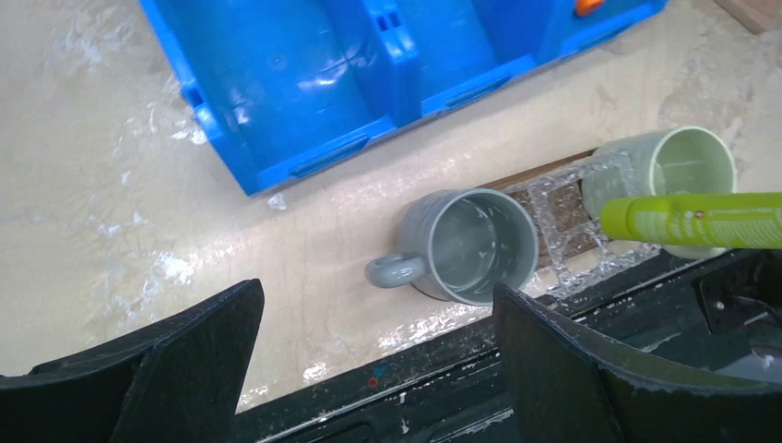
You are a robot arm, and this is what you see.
(1) Closer to the jaws, the blue bin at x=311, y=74 or is it the grey mug?
Solution: The grey mug is the nearer one.
